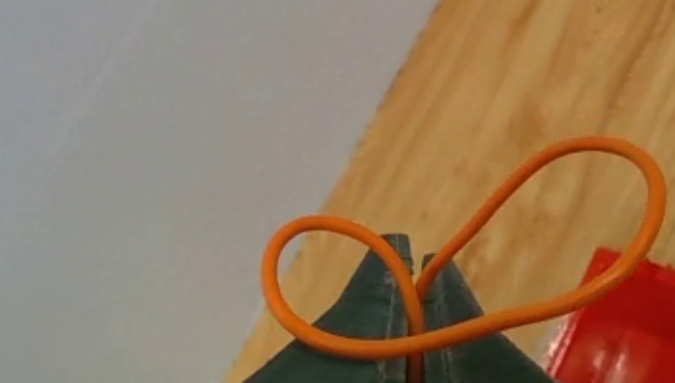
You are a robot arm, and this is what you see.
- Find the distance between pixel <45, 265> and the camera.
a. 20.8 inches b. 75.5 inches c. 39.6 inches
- a
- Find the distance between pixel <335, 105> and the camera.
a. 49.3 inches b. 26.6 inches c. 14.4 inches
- b
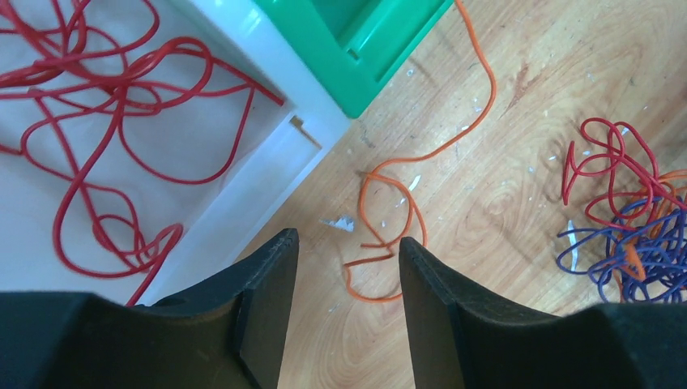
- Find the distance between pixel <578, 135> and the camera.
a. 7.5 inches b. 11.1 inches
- a
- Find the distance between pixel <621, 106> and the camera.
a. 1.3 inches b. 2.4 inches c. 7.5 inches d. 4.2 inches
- c
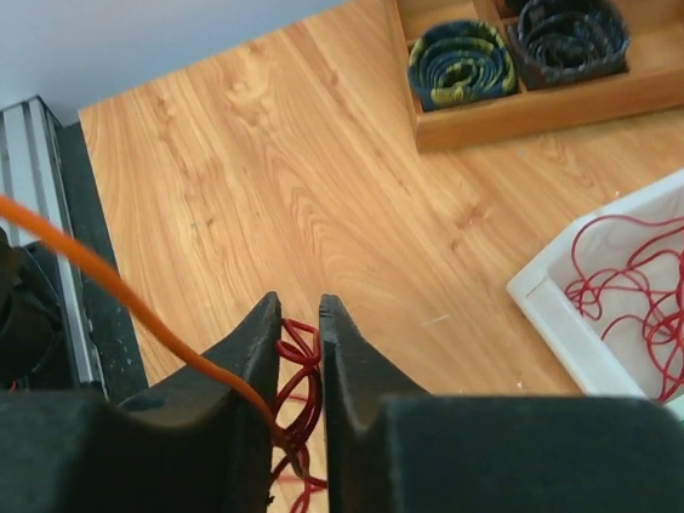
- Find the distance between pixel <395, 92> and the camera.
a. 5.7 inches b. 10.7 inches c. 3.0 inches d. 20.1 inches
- d
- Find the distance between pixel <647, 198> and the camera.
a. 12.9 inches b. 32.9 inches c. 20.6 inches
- a
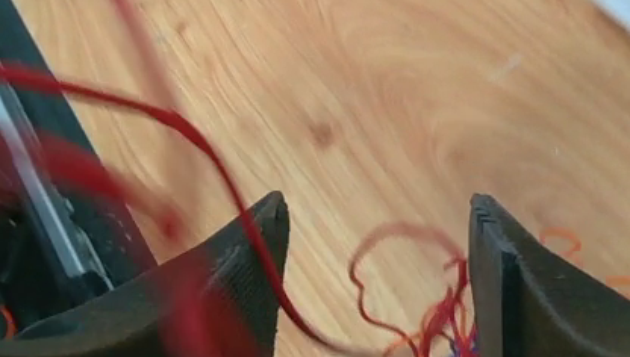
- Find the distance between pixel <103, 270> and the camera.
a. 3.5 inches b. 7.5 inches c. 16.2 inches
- c
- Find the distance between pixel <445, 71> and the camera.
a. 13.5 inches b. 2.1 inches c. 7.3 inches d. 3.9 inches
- a
